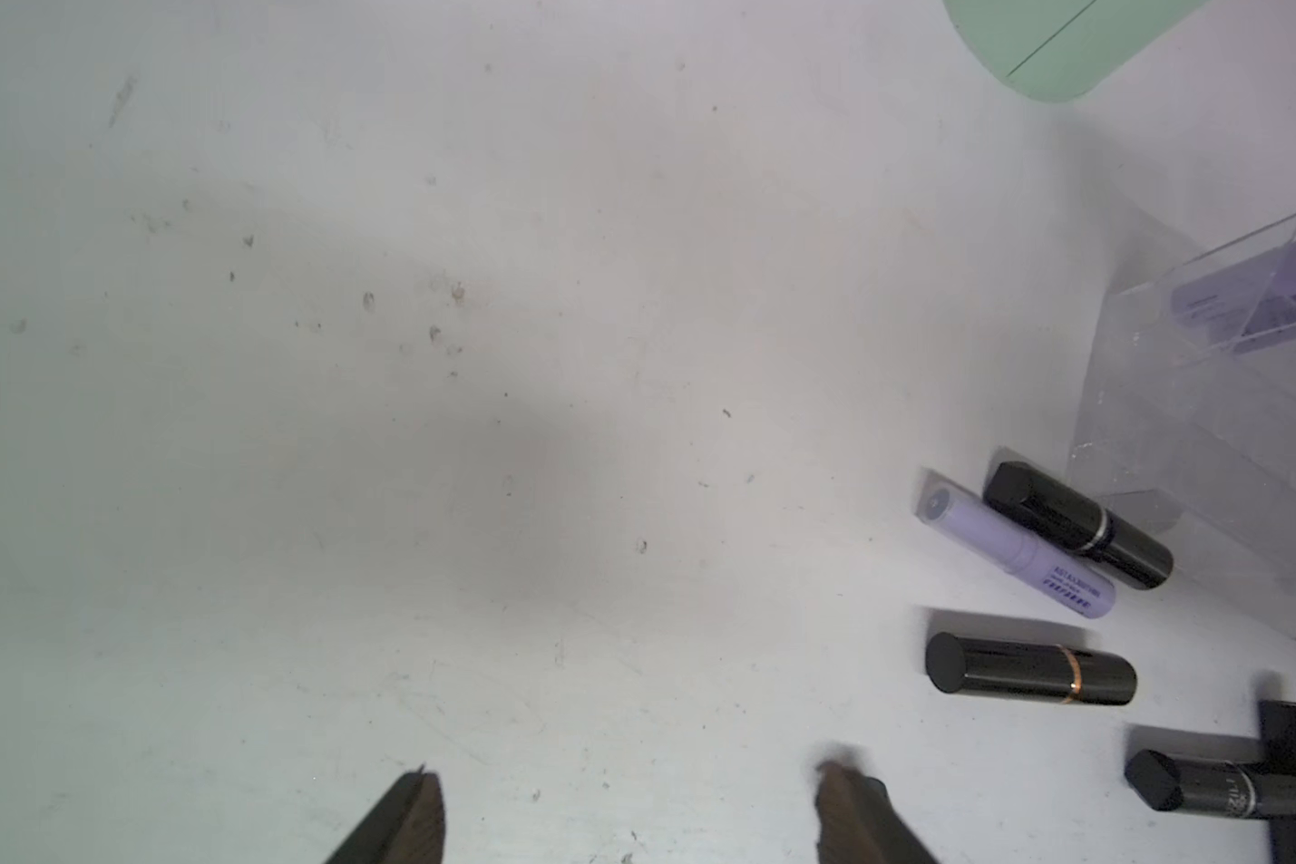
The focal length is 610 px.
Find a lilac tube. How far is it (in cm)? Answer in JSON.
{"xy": [1018, 549], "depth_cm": 22.7}
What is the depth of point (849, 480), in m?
0.229
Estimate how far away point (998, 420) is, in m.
0.253
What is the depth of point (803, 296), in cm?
23.6
